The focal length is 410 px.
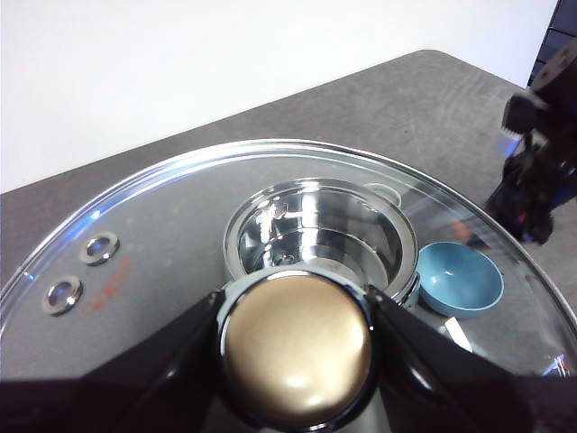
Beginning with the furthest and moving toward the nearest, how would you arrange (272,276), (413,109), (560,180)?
(413,109), (560,180), (272,276)

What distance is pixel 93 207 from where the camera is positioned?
224mm

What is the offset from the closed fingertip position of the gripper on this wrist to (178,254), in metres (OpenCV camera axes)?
(-0.067, -0.005, 0.103)

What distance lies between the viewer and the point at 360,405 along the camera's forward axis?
0.10m

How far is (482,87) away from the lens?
1.05m

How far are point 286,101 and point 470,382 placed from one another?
100.3 cm

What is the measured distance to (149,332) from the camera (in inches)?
7.94

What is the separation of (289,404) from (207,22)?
840 millimetres

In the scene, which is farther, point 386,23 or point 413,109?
point 386,23

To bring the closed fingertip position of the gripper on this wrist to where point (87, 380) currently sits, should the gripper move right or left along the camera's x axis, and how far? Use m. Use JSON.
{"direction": "left", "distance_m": 0.039}

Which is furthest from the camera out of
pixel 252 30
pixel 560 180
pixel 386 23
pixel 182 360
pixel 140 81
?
pixel 386 23

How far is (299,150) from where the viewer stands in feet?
0.82

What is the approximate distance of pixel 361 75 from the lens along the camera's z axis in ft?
3.65

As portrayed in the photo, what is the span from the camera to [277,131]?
0.92 m

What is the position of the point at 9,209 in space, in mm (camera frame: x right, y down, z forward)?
(-529, -14, 760)

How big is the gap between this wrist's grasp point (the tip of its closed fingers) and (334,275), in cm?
2.4

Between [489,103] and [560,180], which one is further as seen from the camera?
[489,103]

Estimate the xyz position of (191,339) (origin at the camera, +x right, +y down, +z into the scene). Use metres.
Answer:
(-0.024, 0.029, 0.096)

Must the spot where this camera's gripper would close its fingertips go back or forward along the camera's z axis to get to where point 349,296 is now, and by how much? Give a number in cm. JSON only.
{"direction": "back", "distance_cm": 2.2}

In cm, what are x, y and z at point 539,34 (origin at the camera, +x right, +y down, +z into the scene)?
(94.9, -70.9, 159.4)

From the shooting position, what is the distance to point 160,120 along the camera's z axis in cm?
87.4

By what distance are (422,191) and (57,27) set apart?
69.2 cm

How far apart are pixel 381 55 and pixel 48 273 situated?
1118 millimetres

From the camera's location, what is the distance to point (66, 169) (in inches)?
32.20

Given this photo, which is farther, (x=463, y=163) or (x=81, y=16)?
(x=463, y=163)

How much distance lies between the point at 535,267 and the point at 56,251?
0.760ft

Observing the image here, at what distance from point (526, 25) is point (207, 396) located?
180.7 centimetres
